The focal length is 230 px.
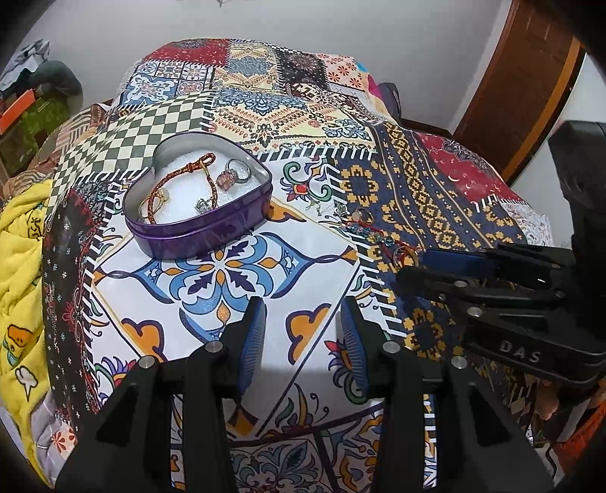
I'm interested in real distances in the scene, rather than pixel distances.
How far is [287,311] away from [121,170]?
19.7cm

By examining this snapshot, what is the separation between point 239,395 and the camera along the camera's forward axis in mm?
65

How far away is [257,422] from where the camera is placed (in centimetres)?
8.6

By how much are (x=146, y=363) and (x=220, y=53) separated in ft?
2.374

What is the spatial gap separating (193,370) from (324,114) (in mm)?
280

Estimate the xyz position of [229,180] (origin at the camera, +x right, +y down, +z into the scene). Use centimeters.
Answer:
(-5.2, -4.4, 15.1)

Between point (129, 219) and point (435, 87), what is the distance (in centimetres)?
211.1

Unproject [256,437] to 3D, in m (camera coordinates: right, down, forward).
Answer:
(-0.023, 0.093, 0.081)

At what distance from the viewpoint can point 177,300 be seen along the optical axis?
114mm

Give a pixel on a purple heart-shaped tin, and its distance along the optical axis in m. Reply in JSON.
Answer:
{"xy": [212, 231], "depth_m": 0.134}

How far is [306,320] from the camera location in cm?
13.1

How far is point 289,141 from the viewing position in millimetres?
201

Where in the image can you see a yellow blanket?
(19, 266)

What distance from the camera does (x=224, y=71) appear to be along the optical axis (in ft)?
1.479

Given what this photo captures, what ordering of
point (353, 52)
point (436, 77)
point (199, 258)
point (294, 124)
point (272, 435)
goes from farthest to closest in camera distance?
point (436, 77) > point (353, 52) > point (294, 124) > point (199, 258) > point (272, 435)

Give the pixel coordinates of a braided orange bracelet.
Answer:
(167, 186)

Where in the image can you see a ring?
[405, 256]

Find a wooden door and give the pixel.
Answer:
(530, 83)

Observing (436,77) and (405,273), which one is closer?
(405,273)

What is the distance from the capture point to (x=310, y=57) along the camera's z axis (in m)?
0.537

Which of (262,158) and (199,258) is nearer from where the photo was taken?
(199,258)

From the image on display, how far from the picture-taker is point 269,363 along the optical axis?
109 millimetres
